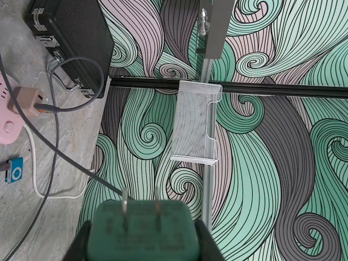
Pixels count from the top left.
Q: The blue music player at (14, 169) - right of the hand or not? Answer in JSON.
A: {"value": false}
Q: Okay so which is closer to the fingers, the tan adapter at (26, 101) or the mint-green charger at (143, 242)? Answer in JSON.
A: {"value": "mint-green charger"}
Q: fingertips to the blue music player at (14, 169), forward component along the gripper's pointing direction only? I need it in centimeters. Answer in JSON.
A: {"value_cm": 24.0}
